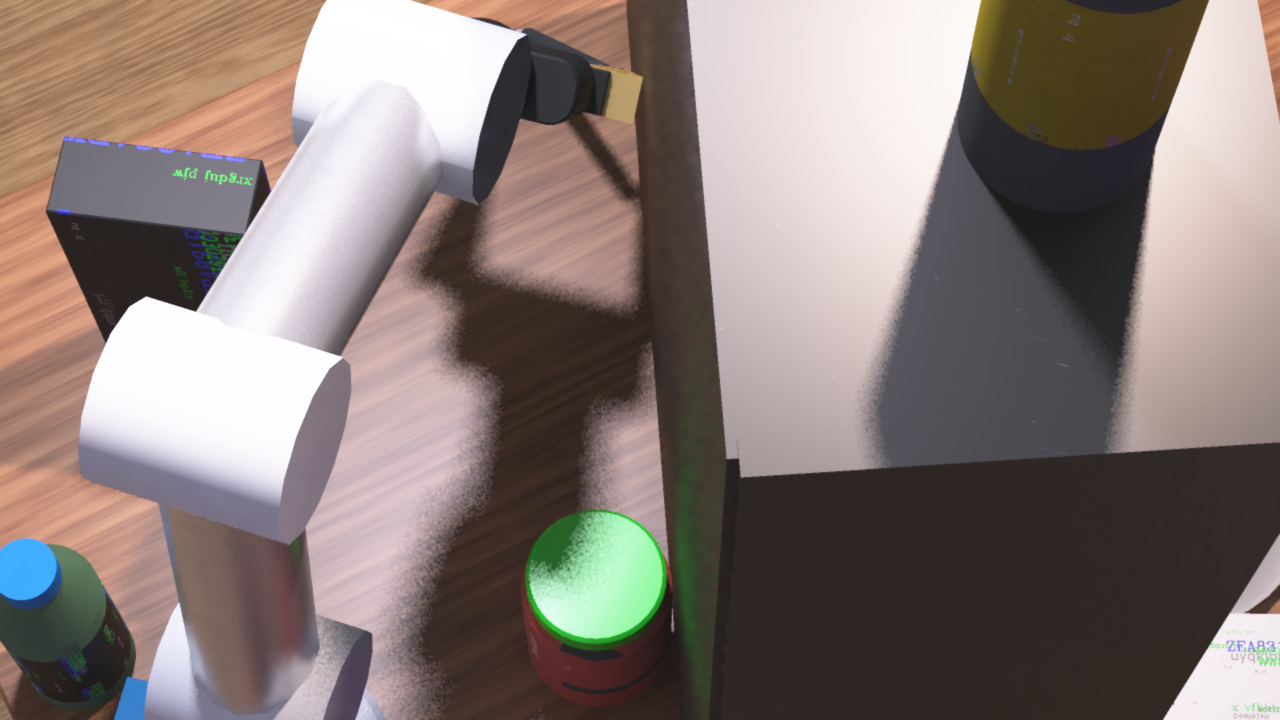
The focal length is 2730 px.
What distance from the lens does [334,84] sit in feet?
3.637

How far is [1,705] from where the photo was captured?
2281 millimetres

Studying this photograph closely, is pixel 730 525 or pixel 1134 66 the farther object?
pixel 730 525

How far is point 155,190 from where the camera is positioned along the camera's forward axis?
127.3 cm

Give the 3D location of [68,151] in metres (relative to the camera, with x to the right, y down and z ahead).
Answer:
(-0.268, -0.098, 1.282)

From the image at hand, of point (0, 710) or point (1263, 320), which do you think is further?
point (0, 710)

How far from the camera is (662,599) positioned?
1.295 metres

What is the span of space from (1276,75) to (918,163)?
2.498ft

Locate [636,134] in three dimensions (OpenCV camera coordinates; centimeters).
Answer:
(-0.2, -12.4, 149.7)

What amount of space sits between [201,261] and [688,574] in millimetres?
310

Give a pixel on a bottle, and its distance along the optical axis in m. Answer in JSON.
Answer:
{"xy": [62, 625], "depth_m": 1.283}

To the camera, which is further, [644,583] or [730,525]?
[644,583]

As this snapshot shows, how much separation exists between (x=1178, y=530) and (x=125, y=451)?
0.387 meters

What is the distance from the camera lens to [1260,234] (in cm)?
80.5

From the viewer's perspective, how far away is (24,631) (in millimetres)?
1280

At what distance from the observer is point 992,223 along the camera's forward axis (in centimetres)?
80.7

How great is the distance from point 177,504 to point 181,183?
29.9cm

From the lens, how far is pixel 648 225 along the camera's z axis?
1.384 metres
